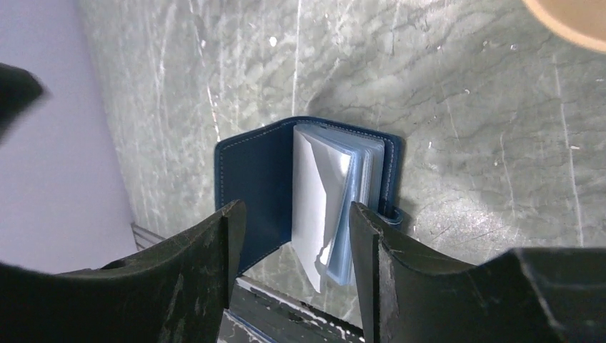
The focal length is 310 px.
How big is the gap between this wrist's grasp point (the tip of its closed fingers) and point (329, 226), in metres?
0.045

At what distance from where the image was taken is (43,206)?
62.8cm

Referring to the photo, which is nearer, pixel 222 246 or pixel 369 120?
pixel 222 246

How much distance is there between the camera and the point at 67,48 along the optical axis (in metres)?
0.658

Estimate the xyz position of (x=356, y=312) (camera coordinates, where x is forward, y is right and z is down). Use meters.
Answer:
(0.234, 0.037, 0.108)

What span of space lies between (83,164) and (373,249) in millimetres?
774

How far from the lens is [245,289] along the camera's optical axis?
1.196 ft

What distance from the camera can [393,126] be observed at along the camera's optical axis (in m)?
0.176

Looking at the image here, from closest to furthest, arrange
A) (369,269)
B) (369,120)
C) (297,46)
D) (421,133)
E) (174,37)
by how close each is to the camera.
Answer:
(369,269) < (421,133) < (369,120) < (297,46) < (174,37)

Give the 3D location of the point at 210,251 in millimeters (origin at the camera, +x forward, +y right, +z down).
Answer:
(98, -31, 26)

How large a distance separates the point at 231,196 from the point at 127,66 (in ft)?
1.426

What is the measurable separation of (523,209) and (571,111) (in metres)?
0.045

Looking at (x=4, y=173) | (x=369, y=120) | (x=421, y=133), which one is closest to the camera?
(x=421, y=133)

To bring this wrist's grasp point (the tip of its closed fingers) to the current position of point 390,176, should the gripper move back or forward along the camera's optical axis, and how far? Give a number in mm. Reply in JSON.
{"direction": "forward", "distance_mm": 31}

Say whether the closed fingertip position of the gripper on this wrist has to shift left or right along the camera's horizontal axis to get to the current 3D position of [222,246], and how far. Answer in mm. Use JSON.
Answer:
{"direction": "left", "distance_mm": 25}

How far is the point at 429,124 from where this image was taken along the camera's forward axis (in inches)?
6.32

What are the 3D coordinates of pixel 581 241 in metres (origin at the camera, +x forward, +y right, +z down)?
(0.125, 0.112, 0.029)

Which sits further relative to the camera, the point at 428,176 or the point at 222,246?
the point at 428,176

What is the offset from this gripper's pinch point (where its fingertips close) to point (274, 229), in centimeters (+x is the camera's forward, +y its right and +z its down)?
(7.3, -1.9, 2.4)

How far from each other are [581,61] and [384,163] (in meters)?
0.095

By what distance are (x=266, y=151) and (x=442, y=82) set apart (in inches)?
4.32

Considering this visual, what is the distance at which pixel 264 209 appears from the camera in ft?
0.696

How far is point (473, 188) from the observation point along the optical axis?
0.152m

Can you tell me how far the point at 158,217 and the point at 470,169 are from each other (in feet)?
1.819

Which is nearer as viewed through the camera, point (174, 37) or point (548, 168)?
point (548, 168)

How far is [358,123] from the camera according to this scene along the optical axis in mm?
193

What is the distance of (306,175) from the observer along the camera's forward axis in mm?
199
